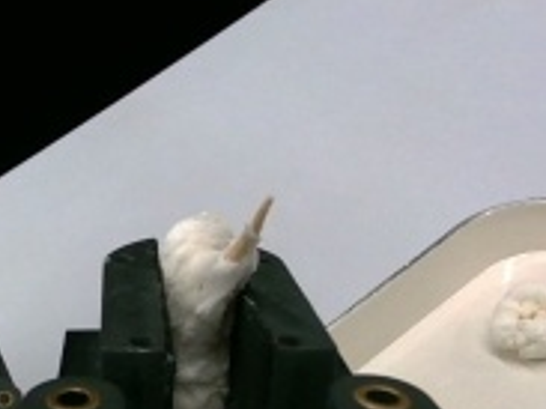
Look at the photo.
(1) Point (x=499, y=225) — depth? Measure in m.
Solution: 0.239
(2) Can you tell how far point (x=359, y=240) is from the camera? Measure in m.
Solution: 0.279
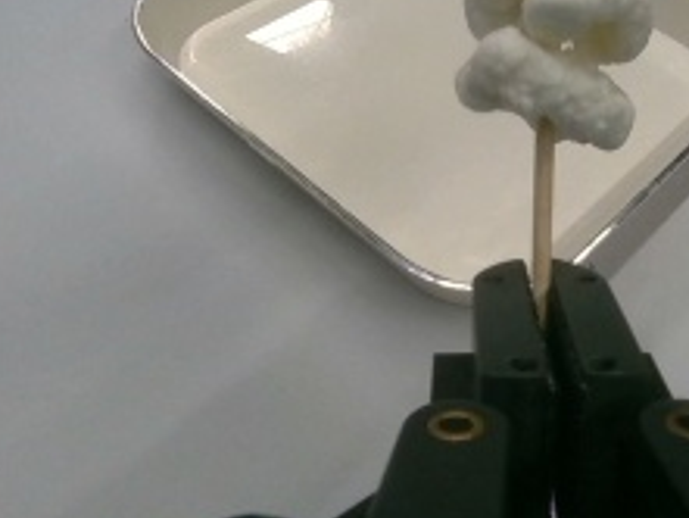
(3) Point (x=250, y=195) — depth? Measure in m.
Solution: 0.188
(4) Can you tell how far point (x=204, y=251) is from the camera? Measure in m.
Solution: 0.178
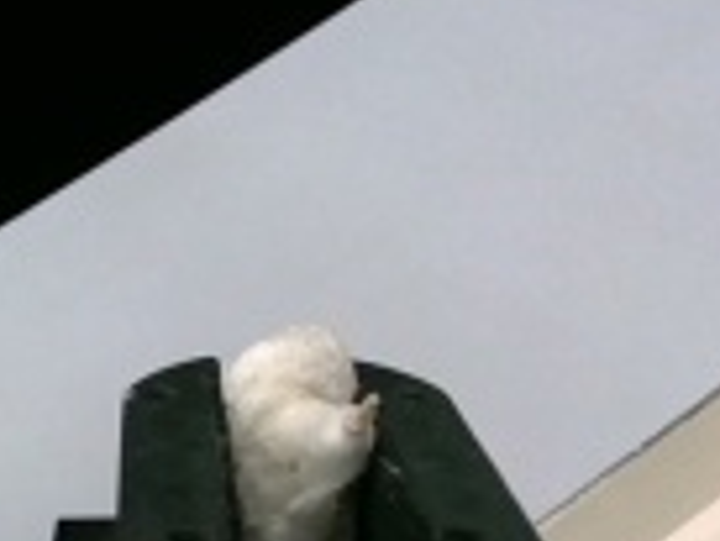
(5) Point (x=659, y=154) — depth? Measure in m.
Solution: 0.355
(6) Can you tell how far point (x=391, y=139) is from the camera? Measure in m.
Solution: 0.428
